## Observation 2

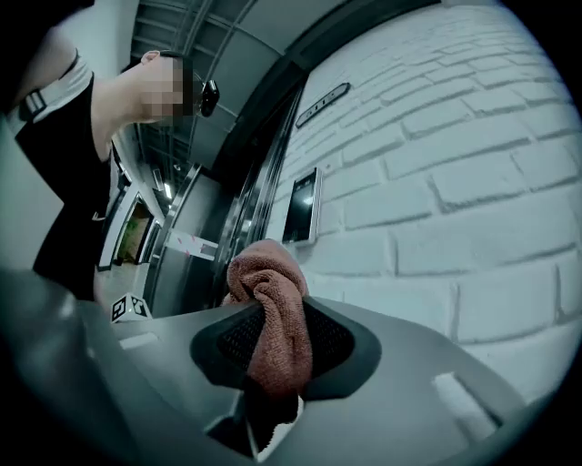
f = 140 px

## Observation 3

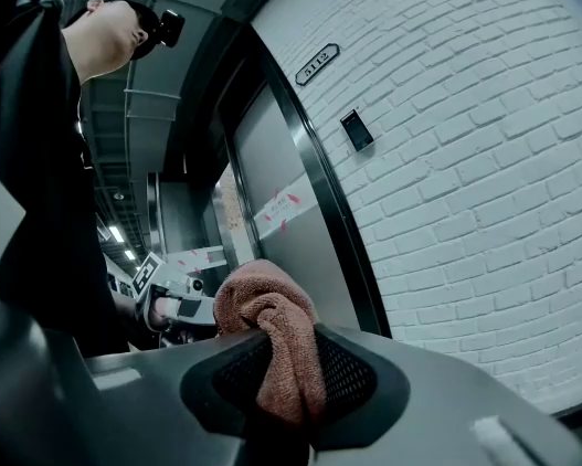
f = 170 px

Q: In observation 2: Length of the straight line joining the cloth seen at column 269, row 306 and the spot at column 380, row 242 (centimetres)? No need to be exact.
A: 14
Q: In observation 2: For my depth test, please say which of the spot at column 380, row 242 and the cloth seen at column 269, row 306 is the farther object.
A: spot at column 380, row 242
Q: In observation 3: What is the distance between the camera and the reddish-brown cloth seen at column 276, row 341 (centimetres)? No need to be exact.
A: 9
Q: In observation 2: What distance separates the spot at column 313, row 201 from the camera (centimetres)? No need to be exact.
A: 23
